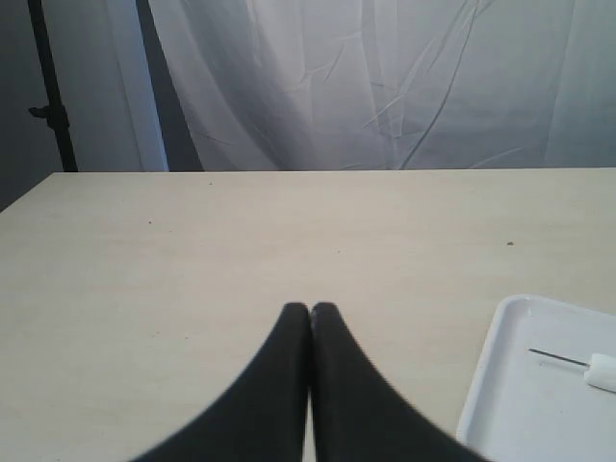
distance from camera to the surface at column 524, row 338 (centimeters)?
37.8 cm

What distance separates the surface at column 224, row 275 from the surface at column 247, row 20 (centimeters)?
48.1 cm

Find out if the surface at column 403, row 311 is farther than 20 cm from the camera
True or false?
true

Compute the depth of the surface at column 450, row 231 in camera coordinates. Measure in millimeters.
530 mm

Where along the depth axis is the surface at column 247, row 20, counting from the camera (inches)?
30.5 in

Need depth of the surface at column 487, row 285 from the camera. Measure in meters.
0.442 m

